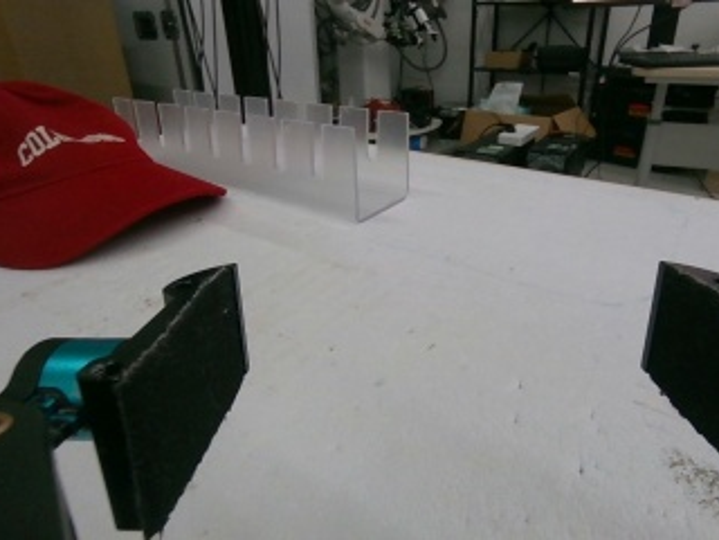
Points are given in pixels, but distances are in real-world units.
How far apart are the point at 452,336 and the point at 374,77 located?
10.275 ft

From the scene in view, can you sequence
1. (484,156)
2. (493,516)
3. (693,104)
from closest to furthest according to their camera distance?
(493,516)
(484,156)
(693,104)

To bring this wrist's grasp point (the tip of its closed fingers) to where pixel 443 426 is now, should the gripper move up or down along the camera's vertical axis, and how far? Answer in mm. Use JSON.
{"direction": "down", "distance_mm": 50}

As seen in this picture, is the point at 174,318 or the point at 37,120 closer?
the point at 174,318

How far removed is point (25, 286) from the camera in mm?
288

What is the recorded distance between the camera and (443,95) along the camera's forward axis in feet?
11.147

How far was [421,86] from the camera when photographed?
3.439m

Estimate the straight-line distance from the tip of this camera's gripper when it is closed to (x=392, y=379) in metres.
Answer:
0.096

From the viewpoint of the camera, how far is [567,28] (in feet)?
9.211

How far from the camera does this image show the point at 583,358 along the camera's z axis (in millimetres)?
203

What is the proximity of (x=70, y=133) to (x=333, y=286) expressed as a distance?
9.35 inches

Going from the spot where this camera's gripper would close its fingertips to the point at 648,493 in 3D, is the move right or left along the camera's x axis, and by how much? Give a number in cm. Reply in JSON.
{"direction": "right", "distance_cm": 7.3}

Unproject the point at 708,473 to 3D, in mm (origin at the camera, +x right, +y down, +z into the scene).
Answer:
(113, 66, 149)

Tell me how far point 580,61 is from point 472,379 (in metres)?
3.028

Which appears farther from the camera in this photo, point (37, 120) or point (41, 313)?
point (37, 120)

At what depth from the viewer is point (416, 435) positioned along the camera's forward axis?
17.2 cm

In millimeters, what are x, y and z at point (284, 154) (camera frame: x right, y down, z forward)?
(-55, -85, 364)

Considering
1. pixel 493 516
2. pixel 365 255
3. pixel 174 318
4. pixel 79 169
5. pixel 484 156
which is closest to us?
pixel 174 318

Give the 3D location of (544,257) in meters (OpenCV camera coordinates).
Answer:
(0.112, -0.007, 0.286)

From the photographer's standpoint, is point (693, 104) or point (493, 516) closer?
point (493, 516)

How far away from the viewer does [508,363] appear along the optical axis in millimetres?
203

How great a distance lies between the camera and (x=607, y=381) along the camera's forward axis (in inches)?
7.47

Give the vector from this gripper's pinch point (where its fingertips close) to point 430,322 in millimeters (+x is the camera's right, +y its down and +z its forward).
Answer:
(18, 19, 122)

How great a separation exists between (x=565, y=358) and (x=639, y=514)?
0.073 meters

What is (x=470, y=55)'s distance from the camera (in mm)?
3117

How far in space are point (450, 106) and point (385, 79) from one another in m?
0.480

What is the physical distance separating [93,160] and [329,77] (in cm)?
284.4
